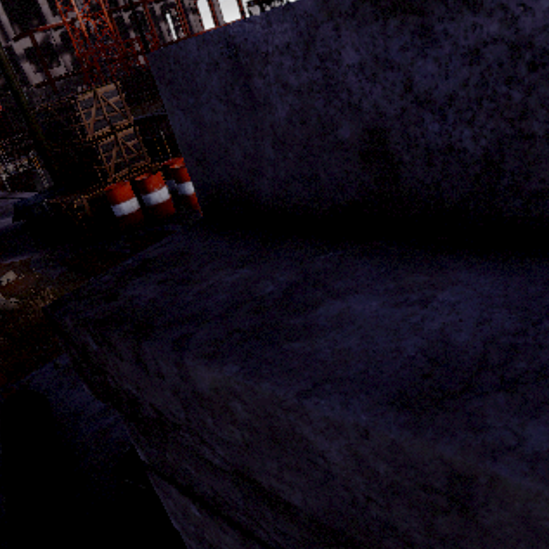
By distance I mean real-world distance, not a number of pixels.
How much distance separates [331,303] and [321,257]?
0.24 m

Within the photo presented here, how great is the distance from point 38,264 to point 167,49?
10.8 metres

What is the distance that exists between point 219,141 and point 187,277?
0.43 meters

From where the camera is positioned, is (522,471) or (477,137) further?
(477,137)

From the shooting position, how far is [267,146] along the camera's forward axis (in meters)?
1.45

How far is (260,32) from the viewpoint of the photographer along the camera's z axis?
1.29m

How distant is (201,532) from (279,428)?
0.94 meters

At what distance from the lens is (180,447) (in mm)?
1403

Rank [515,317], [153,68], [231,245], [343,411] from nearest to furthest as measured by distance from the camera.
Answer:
[343,411] < [515,317] < [231,245] < [153,68]

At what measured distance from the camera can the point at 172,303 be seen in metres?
1.27

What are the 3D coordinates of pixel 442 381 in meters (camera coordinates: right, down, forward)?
(0.23, 0.15, 0.76)

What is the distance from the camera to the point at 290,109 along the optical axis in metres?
1.33

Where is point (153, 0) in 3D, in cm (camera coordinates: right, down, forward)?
(-1172, -2605, 5546)

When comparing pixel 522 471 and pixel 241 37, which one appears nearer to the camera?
pixel 522 471

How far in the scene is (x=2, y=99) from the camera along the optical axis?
165ft

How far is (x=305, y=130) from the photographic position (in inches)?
52.3

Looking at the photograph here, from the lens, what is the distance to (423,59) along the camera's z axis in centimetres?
104

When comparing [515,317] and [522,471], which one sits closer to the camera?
[522,471]

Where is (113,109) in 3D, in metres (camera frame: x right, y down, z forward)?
(-3.48, -3.50, 12.21)

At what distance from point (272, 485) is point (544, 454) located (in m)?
0.56

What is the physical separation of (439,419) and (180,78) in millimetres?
1232

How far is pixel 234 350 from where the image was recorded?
100 centimetres

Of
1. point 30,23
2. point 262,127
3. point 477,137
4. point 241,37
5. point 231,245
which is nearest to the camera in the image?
point 477,137
